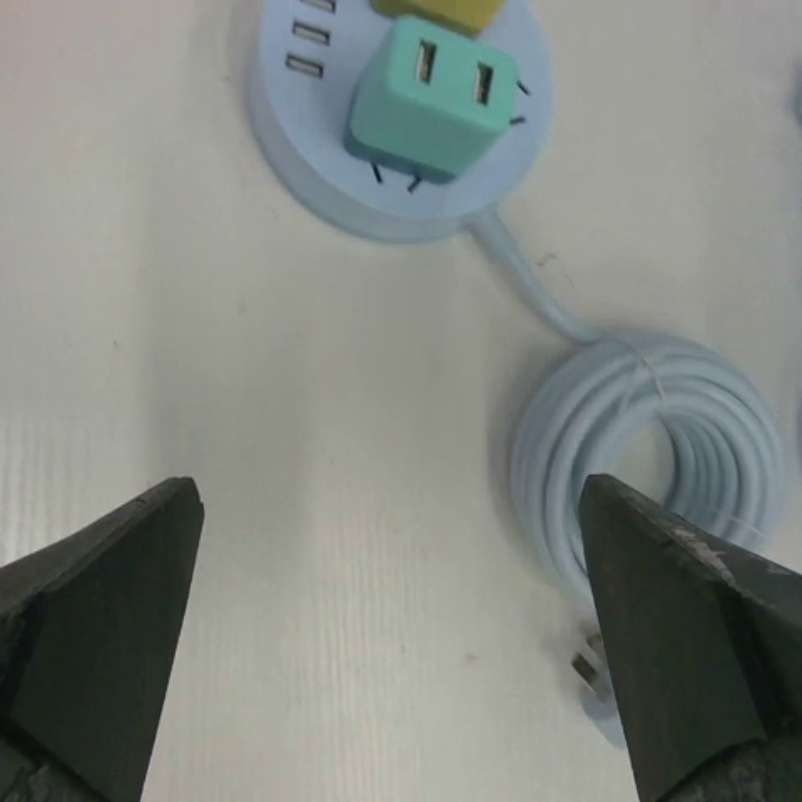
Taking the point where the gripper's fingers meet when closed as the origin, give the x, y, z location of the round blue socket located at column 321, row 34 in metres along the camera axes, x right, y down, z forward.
(-0.024, -0.142, 0.090)
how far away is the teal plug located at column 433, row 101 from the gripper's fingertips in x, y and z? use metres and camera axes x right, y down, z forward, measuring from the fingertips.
(0.012, -0.104, 0.053)
